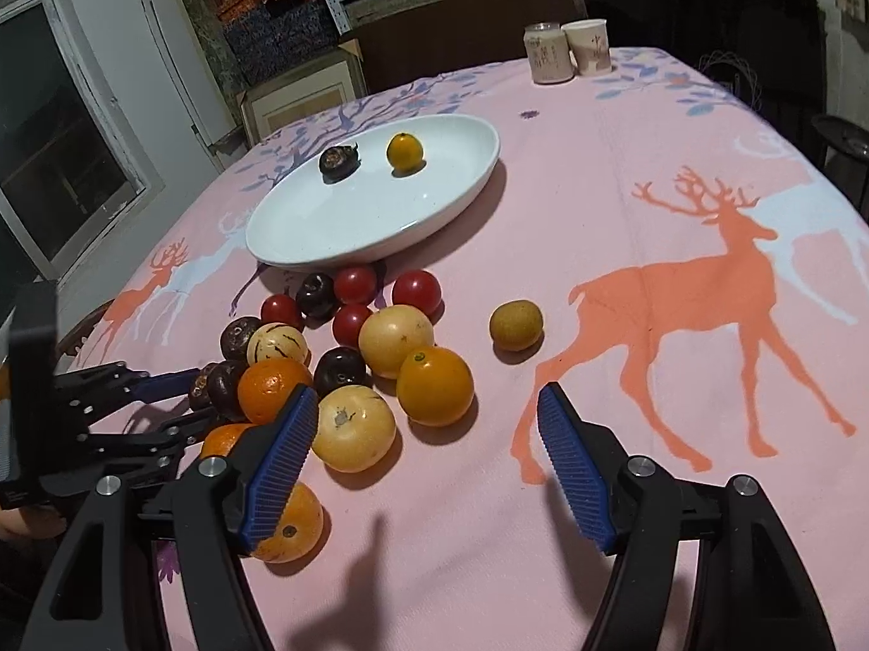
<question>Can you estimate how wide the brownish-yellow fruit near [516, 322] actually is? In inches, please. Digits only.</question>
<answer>1.1</answer>
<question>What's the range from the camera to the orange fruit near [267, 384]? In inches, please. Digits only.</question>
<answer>7.6</answer>
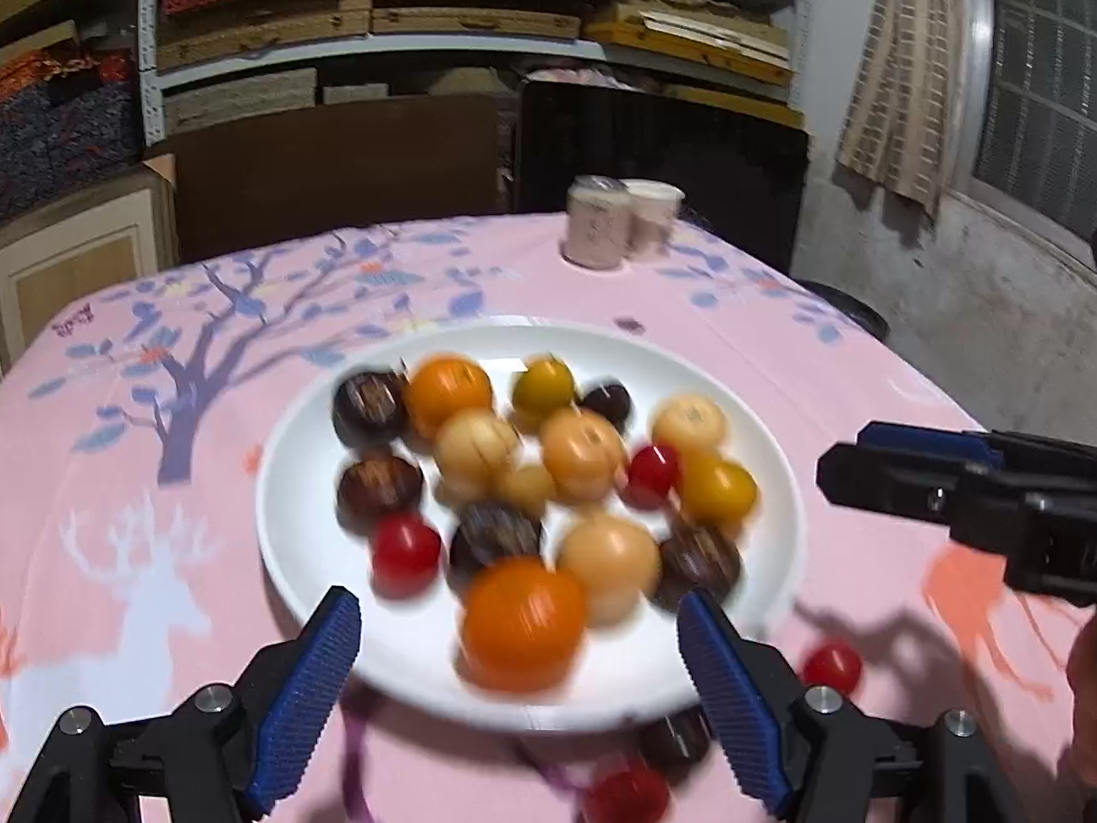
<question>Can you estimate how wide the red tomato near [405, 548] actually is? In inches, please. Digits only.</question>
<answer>1.1</answer>
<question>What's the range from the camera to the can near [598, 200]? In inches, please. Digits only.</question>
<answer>18.4</answer>
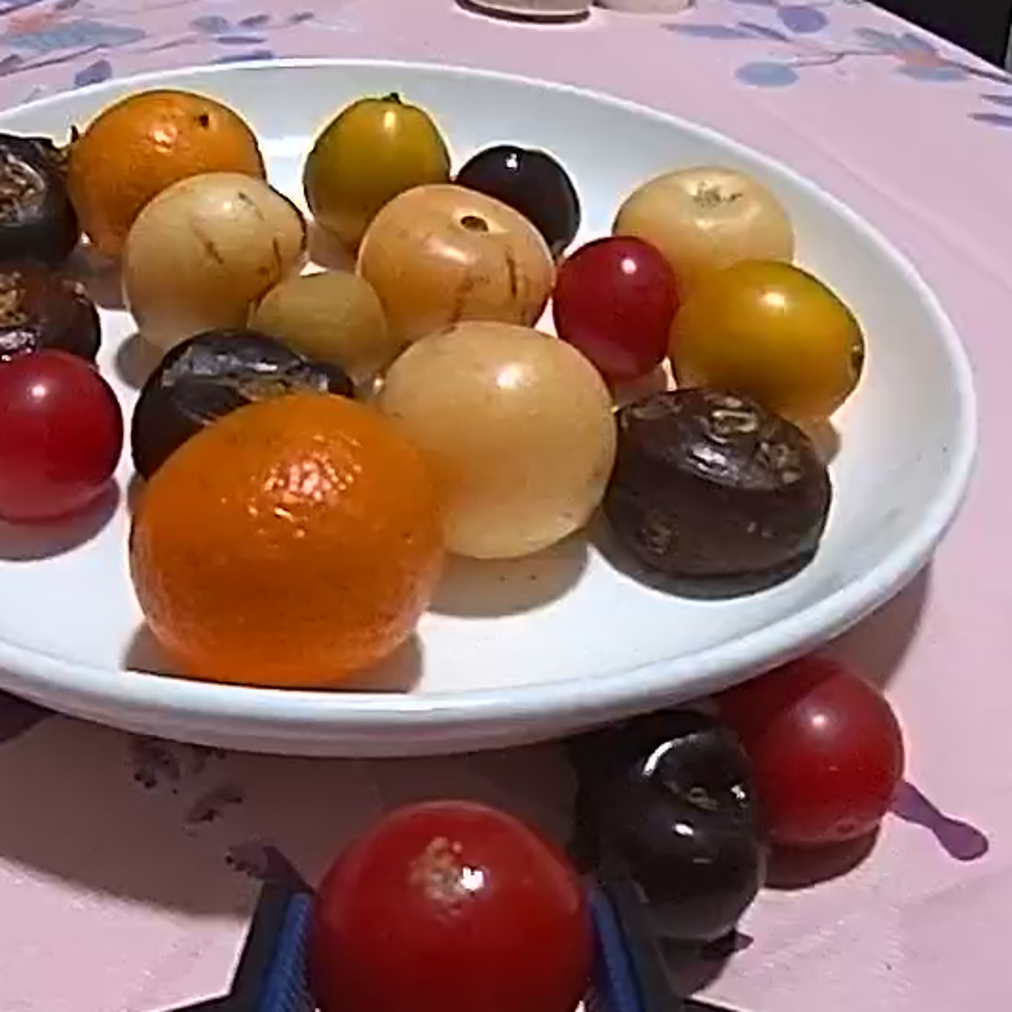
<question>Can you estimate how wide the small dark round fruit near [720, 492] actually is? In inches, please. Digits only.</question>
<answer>1.5</answer>
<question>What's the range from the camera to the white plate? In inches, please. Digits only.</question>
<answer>7.5</answer>
